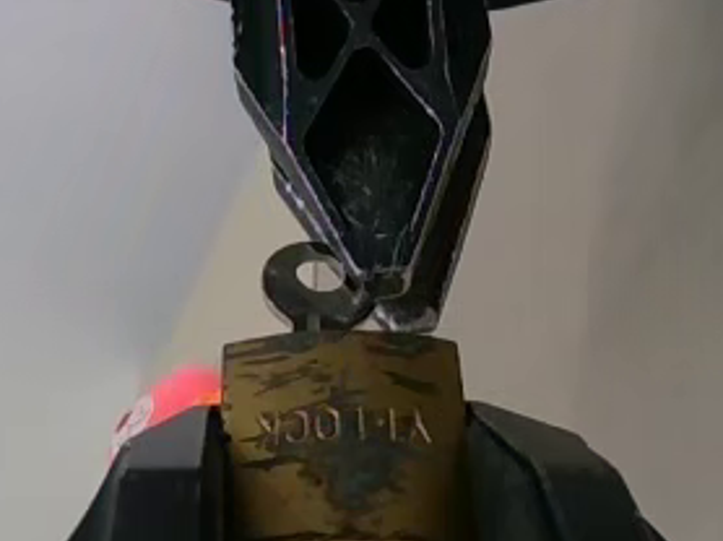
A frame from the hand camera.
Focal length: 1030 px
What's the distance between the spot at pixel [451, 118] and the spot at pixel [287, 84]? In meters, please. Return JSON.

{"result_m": 0.017}

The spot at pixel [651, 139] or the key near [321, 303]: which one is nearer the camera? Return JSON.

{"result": "key near [321, 303]"}

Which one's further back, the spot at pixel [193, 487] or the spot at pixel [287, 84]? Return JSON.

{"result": "spot at pixel [287, 84]"}

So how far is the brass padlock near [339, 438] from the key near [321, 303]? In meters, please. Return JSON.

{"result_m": 0.019}

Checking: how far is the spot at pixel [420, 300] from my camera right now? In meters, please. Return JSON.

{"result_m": 0.106}

